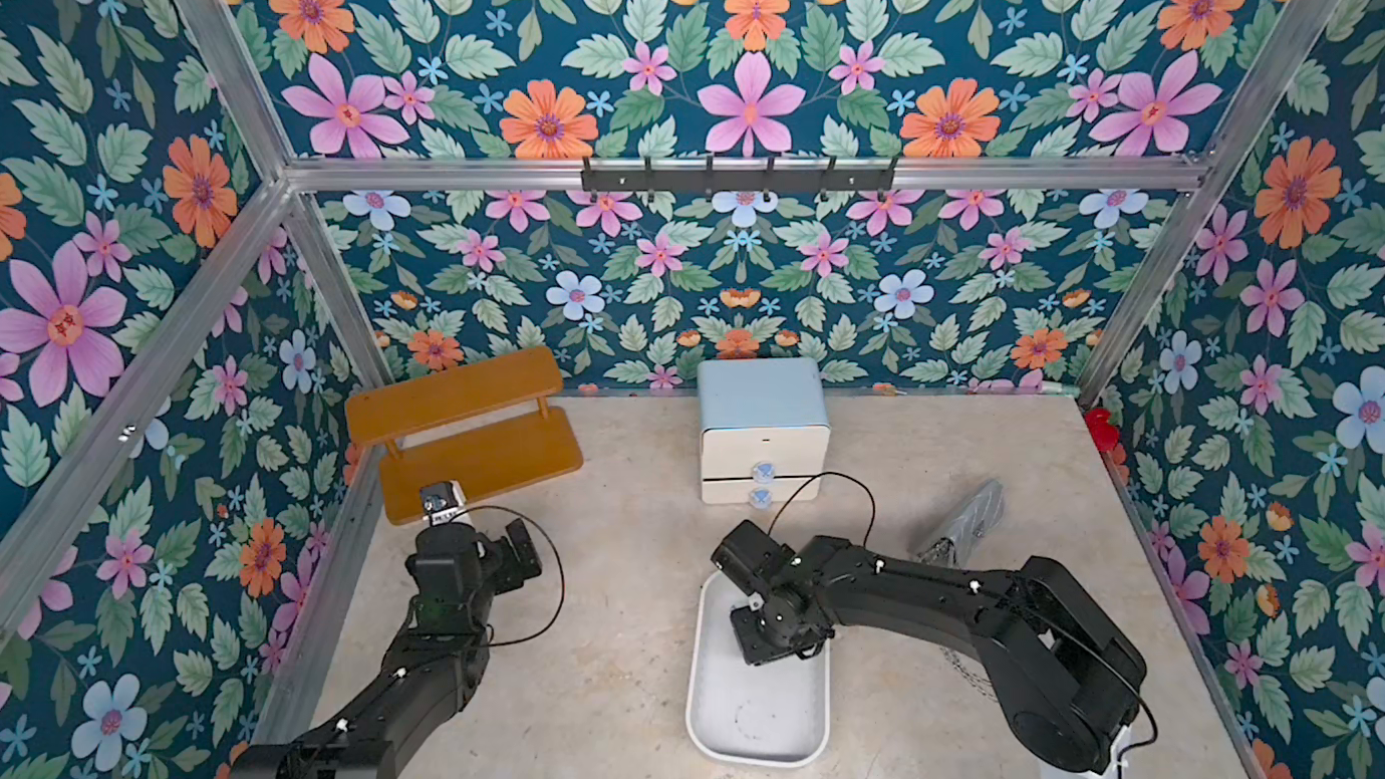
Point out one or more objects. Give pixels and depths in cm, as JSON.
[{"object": "grey-blue drawer cabinet", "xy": [763, 428], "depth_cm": 96.4}, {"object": "red strawberry toy", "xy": [1105, 435], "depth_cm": 119.2}, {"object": "black hook rail", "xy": [832, 178], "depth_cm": 93.6}, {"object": "orange wooden shelf", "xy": [544, 445], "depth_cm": 116.1}]
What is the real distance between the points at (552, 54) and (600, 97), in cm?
7.1
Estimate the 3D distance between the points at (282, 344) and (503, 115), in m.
0.427
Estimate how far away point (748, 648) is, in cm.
83.9
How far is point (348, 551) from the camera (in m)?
1.057
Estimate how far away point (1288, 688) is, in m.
0.856
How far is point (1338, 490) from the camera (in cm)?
79.4
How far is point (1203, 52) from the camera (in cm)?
85.0
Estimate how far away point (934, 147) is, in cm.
94.3
